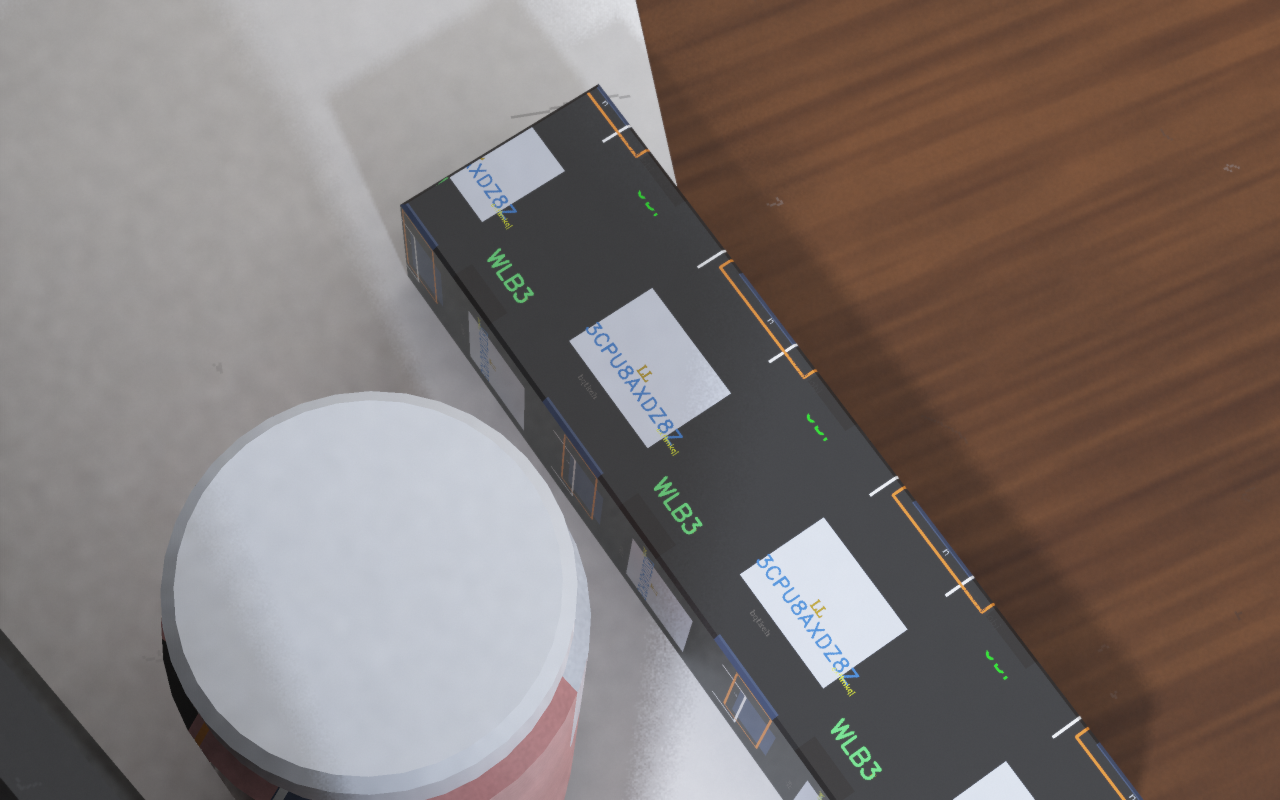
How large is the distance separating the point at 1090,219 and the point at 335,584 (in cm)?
21.8

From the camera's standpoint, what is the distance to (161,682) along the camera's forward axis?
16.93 inches

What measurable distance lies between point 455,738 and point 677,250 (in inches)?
5.64

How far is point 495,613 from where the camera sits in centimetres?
30.9

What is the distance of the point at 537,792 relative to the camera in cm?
35.3

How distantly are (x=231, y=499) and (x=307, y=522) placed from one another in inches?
0.42

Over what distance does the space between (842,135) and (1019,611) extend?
104 millimetres

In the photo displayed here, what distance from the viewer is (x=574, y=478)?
1.403ft

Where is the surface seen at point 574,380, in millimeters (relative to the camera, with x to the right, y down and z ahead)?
(-12, -3, 415)

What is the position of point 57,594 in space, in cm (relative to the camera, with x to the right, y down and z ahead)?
(-10.9, 3.6, 43.4)

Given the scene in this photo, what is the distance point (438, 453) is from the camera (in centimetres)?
31.6

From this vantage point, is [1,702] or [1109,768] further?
[1109,768]

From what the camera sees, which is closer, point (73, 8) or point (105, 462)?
point (105, 462)

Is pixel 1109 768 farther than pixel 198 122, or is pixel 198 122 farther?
pixel 198 122

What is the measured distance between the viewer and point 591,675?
435 mm

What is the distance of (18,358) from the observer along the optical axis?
44.9 cm

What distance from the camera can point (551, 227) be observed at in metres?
0.424
